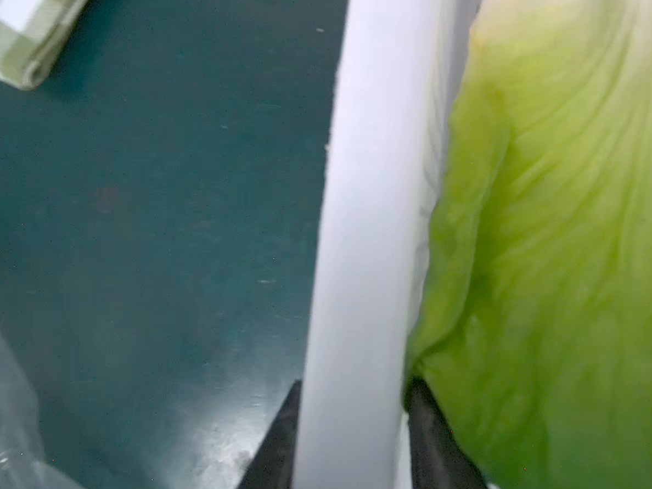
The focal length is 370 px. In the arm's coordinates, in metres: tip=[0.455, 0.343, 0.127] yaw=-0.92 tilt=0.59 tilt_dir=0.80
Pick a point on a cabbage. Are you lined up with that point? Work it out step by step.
Cabbage: at (618, 30)
Where the gripper would land: (357, 404)
Gap right in the picture ≈ 0.066 m
Gap up in the picture ≈ 0.088 m
Picture right, in the arm's axes = (cos(yaw), sin(yaw)) = (cos(-0.92), sin(-0.92)) = (0.606, -0.796)
Picture up, in the arm's axes = (-sin(yaw), cos(yaw)) = (0.796, 0.606)
Move = gap right * picture right + gap up * picture up = 0.066 * (0.606, -0.796) + 0.088 * (0.796, 0.606) = (0.110, 0.001) m
Goal = tip + move = (0.455, 0.343) + (0.110, 0.001) = (0.565, 0.344) m
Distance to move = sqrt(0.110^2 + 0.001^2) = 0.110 m
Lined up (within 0.02 m)? 0.110 >= 0.02, so no
